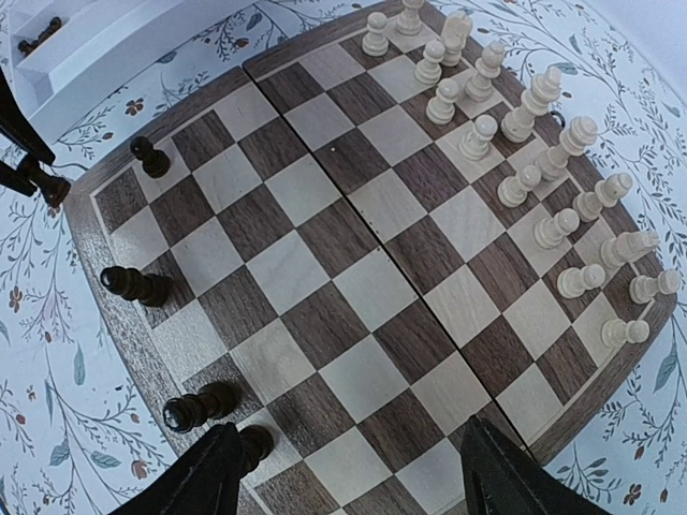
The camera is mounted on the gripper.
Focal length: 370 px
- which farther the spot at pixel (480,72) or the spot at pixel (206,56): The spot at pixel (206,56)
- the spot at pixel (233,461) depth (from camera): 9 centimetres
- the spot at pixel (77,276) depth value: 19 centimetres
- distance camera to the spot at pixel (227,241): 17 centimetres
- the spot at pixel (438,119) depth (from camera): 19 centimetres
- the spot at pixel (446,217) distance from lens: 18 centimetres
